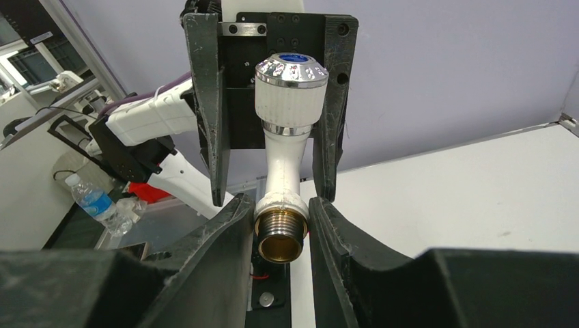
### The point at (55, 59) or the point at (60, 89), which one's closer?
point at (60, 89)

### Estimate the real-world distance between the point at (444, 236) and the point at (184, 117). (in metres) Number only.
0.540

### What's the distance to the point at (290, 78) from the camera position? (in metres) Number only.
0.143

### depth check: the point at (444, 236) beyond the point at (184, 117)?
Yes.

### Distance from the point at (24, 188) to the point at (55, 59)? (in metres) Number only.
1.005

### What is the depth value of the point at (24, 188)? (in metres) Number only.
2.195

